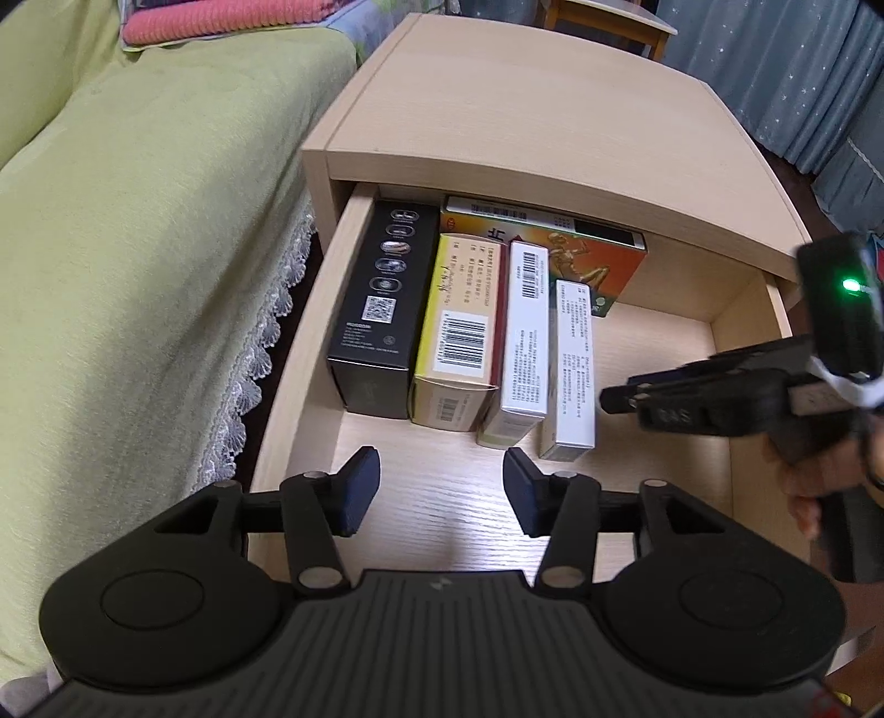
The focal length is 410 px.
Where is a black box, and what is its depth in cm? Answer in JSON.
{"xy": [373, 347], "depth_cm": 21.6}
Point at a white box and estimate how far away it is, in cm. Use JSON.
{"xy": [569, 427], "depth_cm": 23.0}
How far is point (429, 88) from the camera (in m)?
0.267
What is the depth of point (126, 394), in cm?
27.2
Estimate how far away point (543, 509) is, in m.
0.101
